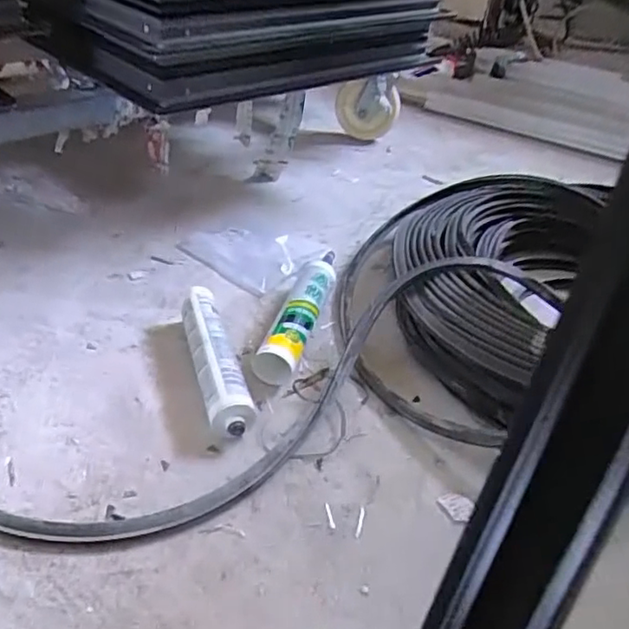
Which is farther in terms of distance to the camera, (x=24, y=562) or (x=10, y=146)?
(x=10, y=146)

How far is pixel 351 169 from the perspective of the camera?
126.3 centimetres

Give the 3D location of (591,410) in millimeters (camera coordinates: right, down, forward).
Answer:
(46, 16, 104)

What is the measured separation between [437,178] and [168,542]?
3.260ft

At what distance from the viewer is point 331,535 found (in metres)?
0.574

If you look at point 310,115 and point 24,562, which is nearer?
point 24,562

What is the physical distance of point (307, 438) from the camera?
2.144ft

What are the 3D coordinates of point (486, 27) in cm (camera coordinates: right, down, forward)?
(58.0, -97.0, 211.4)

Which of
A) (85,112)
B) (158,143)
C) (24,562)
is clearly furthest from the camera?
(158,143)

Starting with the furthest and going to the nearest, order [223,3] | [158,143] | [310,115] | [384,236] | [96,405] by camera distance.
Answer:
1. [310,115]
2. [158,143]
3. [384,236]
4. [223,3]
5. [96,405]

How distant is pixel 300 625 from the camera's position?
504 mm

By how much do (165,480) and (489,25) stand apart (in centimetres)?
201.6

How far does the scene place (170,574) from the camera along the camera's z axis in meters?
0.527

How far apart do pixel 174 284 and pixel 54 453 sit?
0.332 metres

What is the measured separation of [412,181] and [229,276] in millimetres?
532

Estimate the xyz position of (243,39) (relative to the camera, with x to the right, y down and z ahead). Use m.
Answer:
(-0.092, -0.359, 0.808)

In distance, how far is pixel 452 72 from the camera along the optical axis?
1.836 meters

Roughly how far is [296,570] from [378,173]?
2.959 feet

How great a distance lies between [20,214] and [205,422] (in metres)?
0.623

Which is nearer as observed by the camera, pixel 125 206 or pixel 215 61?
pixel 215 61

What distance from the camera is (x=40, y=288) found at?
858mm

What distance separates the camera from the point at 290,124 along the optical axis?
3.744ft

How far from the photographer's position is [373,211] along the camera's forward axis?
112.1 centimetres
